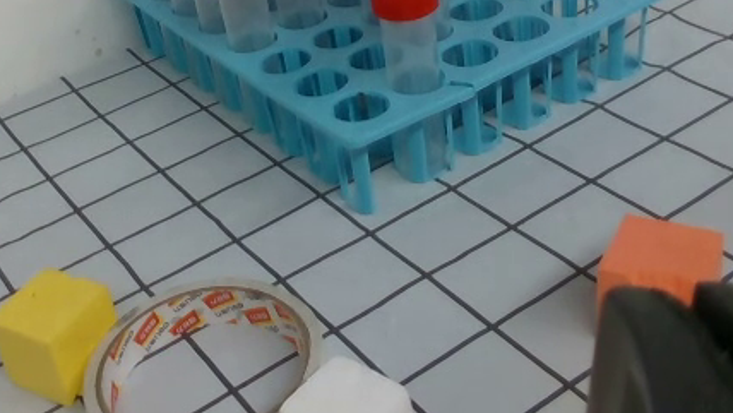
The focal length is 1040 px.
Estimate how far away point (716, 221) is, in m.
0.445
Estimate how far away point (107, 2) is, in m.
0.668
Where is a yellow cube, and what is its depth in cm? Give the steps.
Location: (48, 326)
Endpoints: (19, 386), (72, 278)
Size in pixels = √((72 − 19)² + (386 − 278)²) = 120 px
Physical size ≈ 4.7 cm
Distance = focal length × physical size / size in pixels = 1040 × 4.7 / 120 = 40.7 cm
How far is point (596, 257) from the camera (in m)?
0.436
